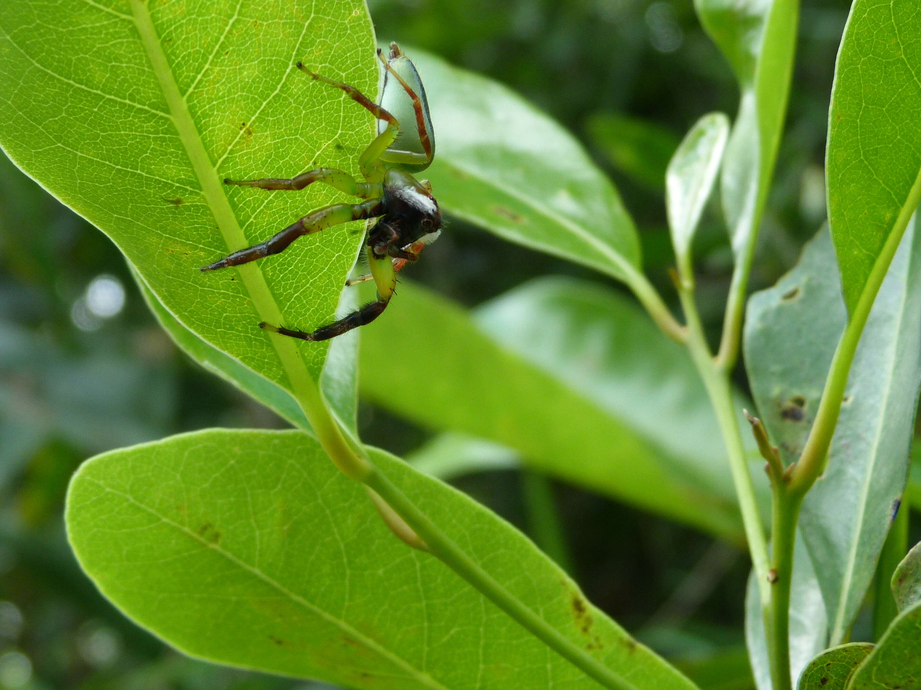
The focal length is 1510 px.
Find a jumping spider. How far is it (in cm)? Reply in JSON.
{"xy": [376, 193], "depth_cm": 12.7}
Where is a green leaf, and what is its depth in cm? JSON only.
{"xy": [758, 1], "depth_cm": 13.0}
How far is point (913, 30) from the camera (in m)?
0.10
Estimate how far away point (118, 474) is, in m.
0.11
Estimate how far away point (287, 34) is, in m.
0.10
